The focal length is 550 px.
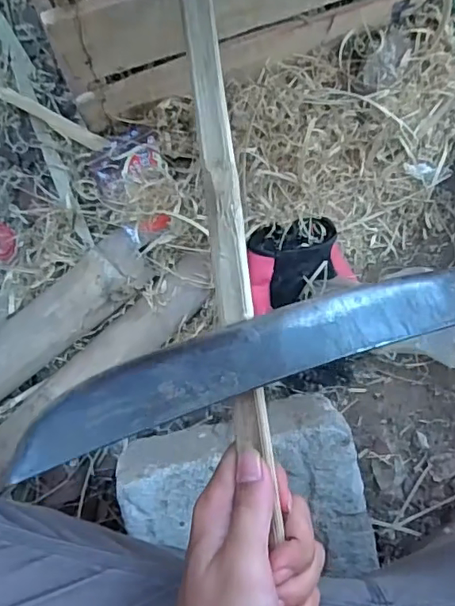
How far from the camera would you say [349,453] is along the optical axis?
1.429 feet

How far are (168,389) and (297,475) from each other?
0.21 metres

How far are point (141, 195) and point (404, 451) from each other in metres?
0.36

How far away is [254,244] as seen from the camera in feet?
1.61

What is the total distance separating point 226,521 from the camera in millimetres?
268

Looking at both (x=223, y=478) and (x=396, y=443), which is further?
(x=396, y=443)

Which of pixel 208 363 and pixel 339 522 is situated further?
pixel 339 522

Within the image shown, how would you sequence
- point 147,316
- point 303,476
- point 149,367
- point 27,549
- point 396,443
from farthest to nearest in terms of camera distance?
point 396,443, point 147,316, point 303,476, point 27,549, point 149,367

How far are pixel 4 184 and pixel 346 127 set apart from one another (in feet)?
1.07

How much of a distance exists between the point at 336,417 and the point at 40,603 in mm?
252

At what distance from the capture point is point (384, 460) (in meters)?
0.55

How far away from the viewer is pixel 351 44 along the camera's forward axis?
1.658 feet

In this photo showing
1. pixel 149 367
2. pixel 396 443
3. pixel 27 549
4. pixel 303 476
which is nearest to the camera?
pixel 149 367

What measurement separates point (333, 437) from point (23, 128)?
1.305ft

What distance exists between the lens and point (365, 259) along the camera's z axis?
548mm

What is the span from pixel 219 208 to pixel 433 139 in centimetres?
32.6

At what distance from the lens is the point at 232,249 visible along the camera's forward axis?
0.29 m

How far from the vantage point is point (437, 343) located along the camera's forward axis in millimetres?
542

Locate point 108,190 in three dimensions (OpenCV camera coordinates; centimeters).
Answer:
(-10.5, -9.9, 49.9)

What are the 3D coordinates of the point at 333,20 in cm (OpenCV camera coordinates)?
(8.8, -23.3, 47.1)

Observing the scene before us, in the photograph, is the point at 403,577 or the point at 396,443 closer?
the point at 403,577

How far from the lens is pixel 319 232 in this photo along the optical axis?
506 mm

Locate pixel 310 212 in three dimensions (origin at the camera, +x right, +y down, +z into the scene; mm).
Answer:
(77, -83, 512)
